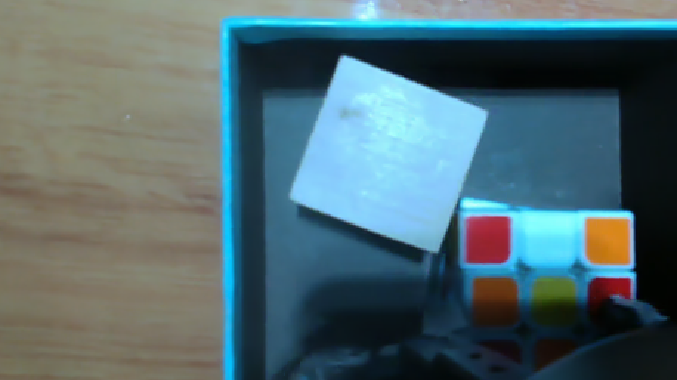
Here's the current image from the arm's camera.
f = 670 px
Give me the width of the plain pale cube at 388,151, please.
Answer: roughly 4.9 cm
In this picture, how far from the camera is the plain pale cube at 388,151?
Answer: roughly 20.4 cm
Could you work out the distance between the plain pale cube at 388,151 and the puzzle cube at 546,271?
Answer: roughly 5.9 cm
